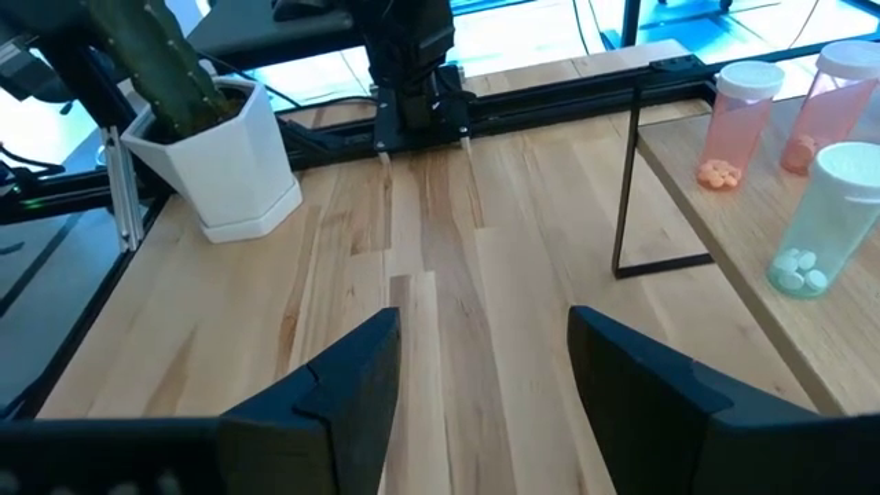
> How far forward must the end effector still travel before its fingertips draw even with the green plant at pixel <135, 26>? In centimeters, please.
Approximately 30.8 cm.
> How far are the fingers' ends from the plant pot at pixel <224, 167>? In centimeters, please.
Looks like 42.0 cm.
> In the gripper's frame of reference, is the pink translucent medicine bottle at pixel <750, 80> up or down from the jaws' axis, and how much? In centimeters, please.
Go 5.7 cm up.
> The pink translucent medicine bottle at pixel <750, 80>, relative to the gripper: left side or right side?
Right!
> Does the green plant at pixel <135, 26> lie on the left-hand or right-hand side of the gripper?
Left for the green plant at pixel <135, 26>.
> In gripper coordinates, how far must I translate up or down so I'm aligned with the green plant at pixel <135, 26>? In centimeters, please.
You'd move 9.9 cm up.
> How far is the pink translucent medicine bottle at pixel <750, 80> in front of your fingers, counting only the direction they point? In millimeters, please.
That'd be 121 mm.
